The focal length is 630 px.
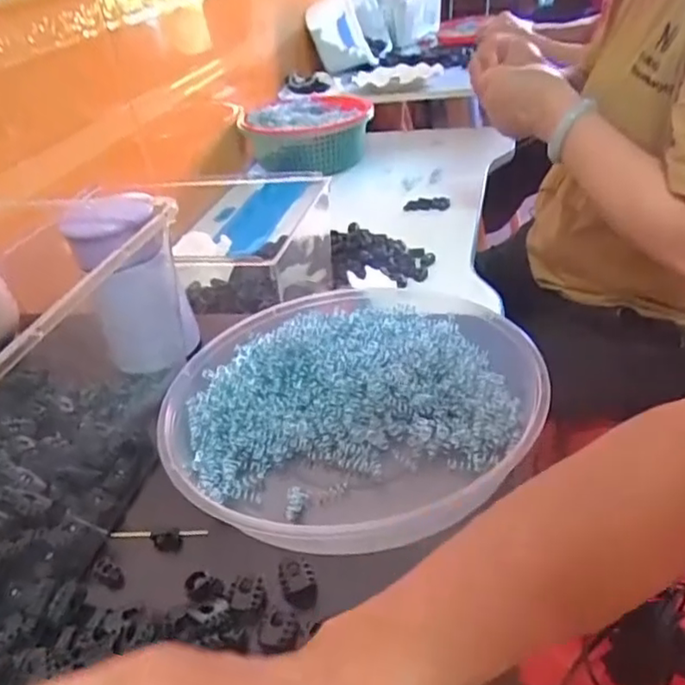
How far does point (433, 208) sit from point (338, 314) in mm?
547

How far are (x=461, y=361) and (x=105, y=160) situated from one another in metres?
0.77

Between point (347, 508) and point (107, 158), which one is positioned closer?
point (347, 508)

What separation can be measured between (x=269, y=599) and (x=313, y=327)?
19.6 centimetres

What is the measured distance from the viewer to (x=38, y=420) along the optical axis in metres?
0.44

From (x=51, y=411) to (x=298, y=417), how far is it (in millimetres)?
181

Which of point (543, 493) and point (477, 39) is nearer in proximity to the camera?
point (543, 493)

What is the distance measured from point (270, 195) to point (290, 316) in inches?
20.50

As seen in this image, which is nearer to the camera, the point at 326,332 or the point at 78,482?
the point at 78,482

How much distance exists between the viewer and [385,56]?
158.3cm

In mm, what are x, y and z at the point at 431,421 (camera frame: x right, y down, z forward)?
(56, 49, 395)

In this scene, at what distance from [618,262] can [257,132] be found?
64.2cm

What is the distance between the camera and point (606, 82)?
0.79 m

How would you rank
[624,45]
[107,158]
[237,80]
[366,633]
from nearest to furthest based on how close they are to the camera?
1. [366,633]
2. [624,45]
3. [107,158]
4. [237,80]

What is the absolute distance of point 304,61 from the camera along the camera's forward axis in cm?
153.7

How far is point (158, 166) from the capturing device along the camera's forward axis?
38.18 inches

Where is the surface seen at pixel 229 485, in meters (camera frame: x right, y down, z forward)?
(-0.067, 0.085, 0.380)

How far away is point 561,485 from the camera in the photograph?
0.29m

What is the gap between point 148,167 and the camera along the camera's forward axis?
3.185ft

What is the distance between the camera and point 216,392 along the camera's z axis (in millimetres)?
428

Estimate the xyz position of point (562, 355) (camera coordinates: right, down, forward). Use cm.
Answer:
(26.1, 1.5, 75.4)

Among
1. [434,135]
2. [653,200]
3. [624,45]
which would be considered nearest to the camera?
[653,200]

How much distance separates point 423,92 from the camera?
1235 mm
